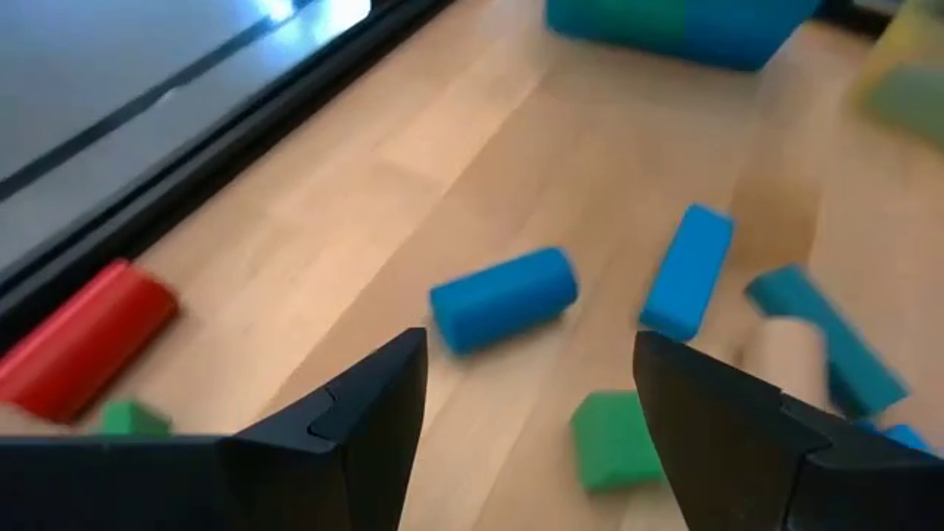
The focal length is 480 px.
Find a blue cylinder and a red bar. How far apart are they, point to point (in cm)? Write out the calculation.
Blue cylinder: pixel (505, 298), depth: about 19.7 cm
Red bar: pixel (86, 339), depth: about 17.6 cm
Offset across the image: about 15.8 cm
Depth offset = 19.7 - 17.6 = 2.1 cm
Total distance = sqrt(offset across the image^2 + depth offset^2) = sqrt(15.8^2 + 2.1^2) = 15.9 cm
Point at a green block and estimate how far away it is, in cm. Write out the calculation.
Position in the image: (612, 440)
Opposite edges: (603, 393), (622, 487)
Apparent span = sqrt((622 - 603)^2 + (487 - 393)^2) = 96 px
Physical span: about 3.3 cm
Depth = focal length * physical span / apparent span = 480 * 3.3 / 96 = 16.5 cm
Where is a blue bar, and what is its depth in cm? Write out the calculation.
Position in the image: (688, 272)
Opposite edges: (662, 262), (715, 283)
Apparent span = sqrt((715 - 662)^2 + (283 - 262)^2) = 57 px
Physical span: about 2.6 cm
Depth = focal length * physical span / apparent span = 480 * 2.6 / 57 = 21.9 cm
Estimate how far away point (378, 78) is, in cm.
31.0
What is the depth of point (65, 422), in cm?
17.6
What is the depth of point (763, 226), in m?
0.265
